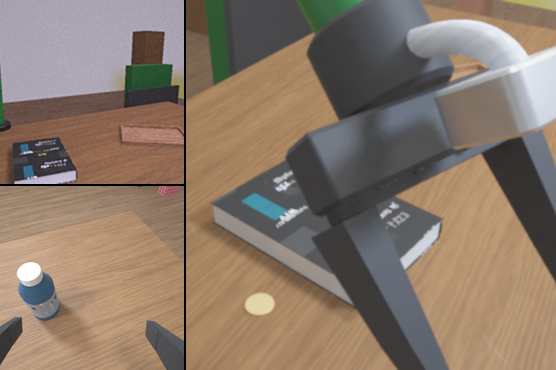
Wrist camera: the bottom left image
Only counting the approach direction, the bottle seen at <38, 292> is forward of the fingertip plane by 0.089m.
The in-plane displacement between the gripper axis and the bottle seen at <38, 292> amounts to 0.062m left and 0.000m up.
